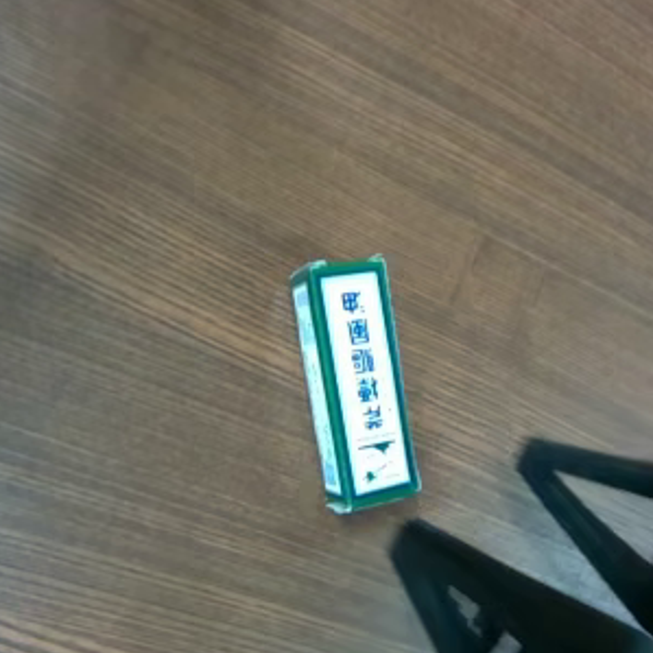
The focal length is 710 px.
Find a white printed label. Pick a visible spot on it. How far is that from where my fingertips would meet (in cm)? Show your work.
Where the fingertips would meet: pixel (330, 619), depth ≈ 9.5 cm
White printed label: pixel (357, 319), depth ≈ 27.2 cm
Forward = object depth - fingertip depth = 27.2 - 9.5 = 17.7 cm
Right of the fingertips ≈ 0.8 cm
Down from the fingertips ≈ -5.2 cm
Total distance = √(forward² + right² + down²) = √(17.7² + 0.8² + (-5.2)²) = 18.5 cm
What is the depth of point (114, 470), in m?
0.267
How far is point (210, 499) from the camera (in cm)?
27.9
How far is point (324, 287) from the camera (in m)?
0.268
